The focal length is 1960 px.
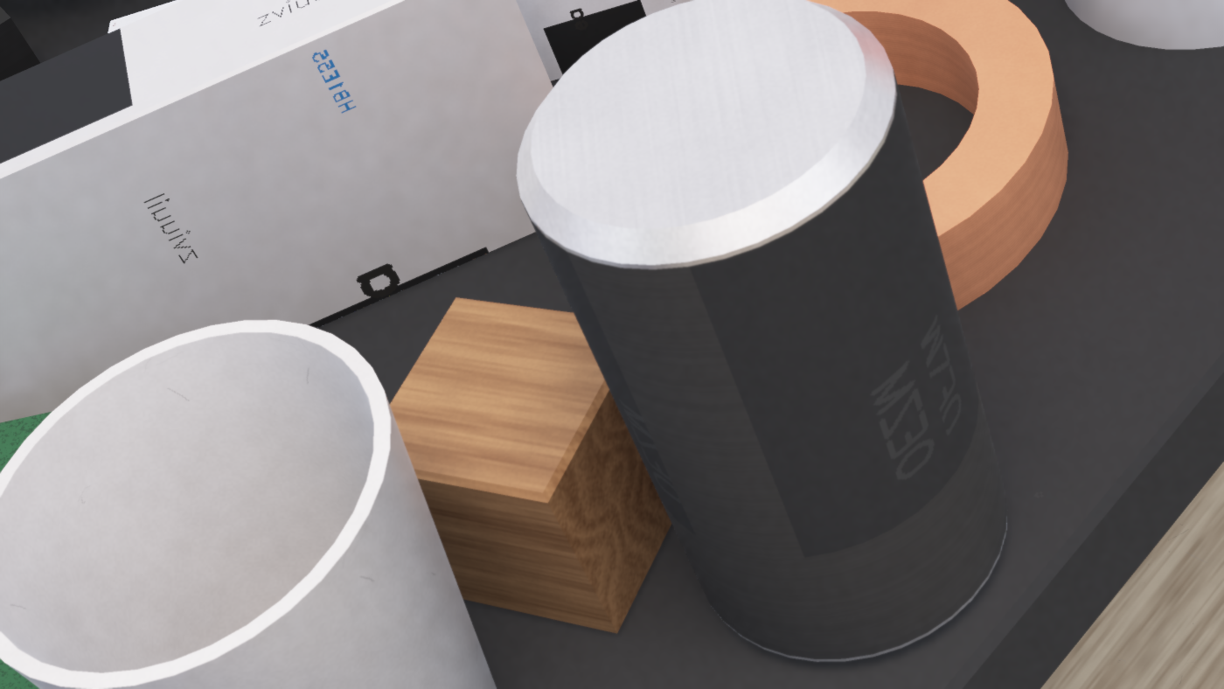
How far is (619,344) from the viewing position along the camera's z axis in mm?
332

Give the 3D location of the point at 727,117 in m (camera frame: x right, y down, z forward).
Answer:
(0.019, -0.037, 0.322)

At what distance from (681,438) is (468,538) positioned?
0.256 ft

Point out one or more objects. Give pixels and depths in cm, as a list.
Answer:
- can (774, 318): 31.8 cm

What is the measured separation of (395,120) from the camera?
18.66 inches

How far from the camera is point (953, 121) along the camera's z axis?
489 mm

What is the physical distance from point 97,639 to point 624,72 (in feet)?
0.483

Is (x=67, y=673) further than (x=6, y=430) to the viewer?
No

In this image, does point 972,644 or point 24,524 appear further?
point 972,644

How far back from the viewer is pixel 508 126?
48.4 centimetres

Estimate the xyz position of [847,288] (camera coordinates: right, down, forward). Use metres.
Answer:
(0.038, -0.009, 0.320)

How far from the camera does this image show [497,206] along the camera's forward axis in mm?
499

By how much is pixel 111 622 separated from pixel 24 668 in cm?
5.2

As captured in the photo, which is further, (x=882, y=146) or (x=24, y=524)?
(x=24, y=524)

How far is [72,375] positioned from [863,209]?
0.842 feet

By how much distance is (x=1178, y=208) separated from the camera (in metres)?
0.446

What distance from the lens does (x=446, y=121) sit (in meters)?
0.478

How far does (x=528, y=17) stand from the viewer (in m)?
0.534
